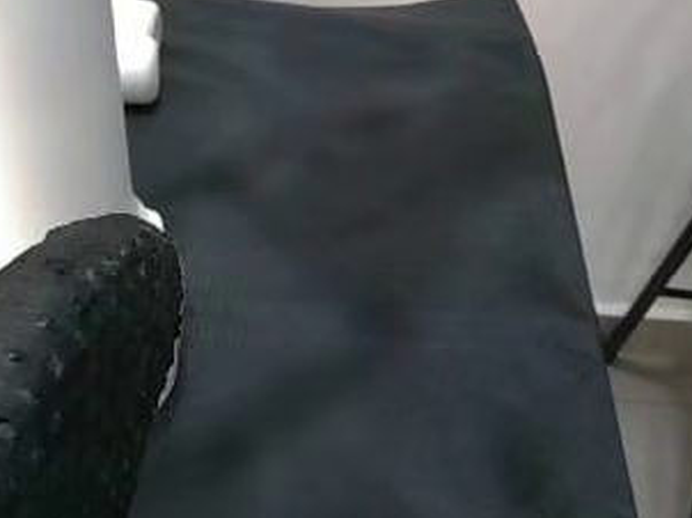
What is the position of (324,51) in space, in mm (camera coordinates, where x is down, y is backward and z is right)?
(-100, -444, -12)

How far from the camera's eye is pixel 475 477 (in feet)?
0.924

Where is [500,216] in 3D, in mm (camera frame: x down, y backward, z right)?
(-17, -368, 60)

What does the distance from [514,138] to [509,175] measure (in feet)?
0.088

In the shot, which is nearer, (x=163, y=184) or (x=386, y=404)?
(x=386, y=404)

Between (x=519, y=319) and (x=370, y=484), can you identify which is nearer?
(x=370, y=484)

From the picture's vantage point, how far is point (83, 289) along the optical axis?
0.082 m

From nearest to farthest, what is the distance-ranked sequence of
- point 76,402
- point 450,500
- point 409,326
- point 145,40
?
1. point 76,402
2. point 450,500
3. point 409,326
4. point 145,40

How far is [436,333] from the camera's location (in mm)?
322

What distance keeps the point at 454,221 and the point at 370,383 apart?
8.7 centimetres

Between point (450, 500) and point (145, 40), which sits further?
point (145, 40)

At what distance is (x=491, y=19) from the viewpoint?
47.6 cm

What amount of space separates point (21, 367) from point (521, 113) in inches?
14.53

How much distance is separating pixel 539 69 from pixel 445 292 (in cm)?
16.5

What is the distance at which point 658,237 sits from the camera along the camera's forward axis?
3.715 feet

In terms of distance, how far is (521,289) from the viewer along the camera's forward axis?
339 millimetres

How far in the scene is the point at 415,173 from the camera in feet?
1.254

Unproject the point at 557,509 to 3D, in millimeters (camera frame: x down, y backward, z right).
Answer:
(72, -276, 61)

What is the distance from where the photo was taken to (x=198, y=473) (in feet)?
0.912

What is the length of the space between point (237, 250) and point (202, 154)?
0.058m

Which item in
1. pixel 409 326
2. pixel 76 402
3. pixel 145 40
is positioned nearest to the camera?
pixel 76 402

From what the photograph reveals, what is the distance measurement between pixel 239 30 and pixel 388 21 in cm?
7.6

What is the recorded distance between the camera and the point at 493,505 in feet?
0.905
